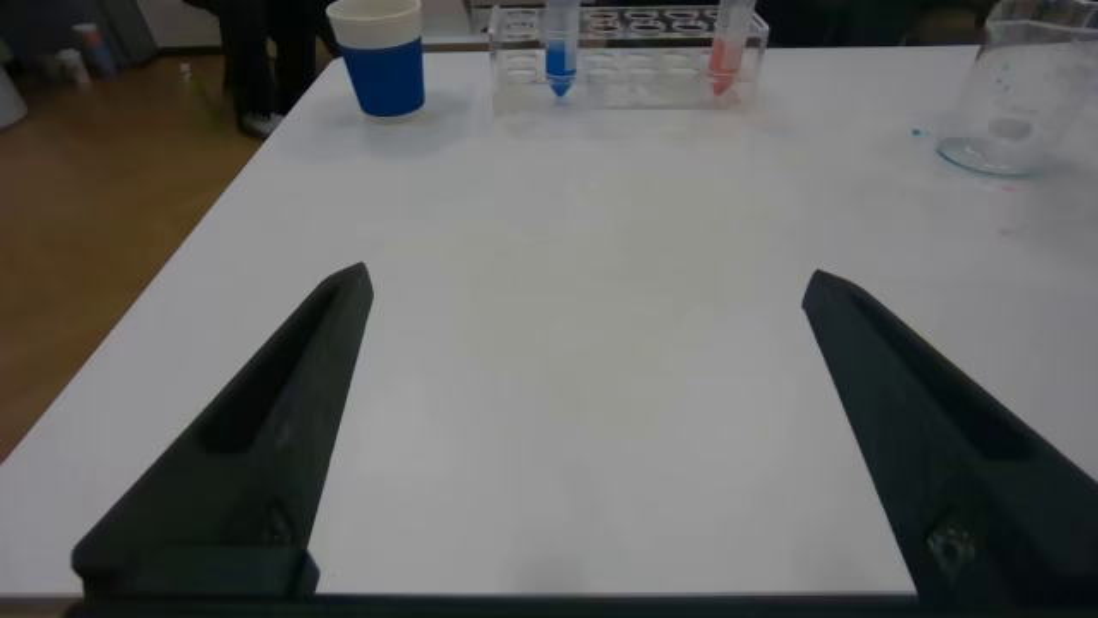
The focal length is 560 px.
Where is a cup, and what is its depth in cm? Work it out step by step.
Pixel: (380, 67)
Endpoints: (345, 60), (421, 57)
Apparent size = √((421 − 345)² + (60 − 57)²) = 76 px
True size ≈ 6.2 cm
Depth = focal length × true size / apparent size = 560 × 6.2 / 76 = 45.7 cm
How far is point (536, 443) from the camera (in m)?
0.26
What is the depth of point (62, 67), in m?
2.52
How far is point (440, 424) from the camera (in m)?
0.26
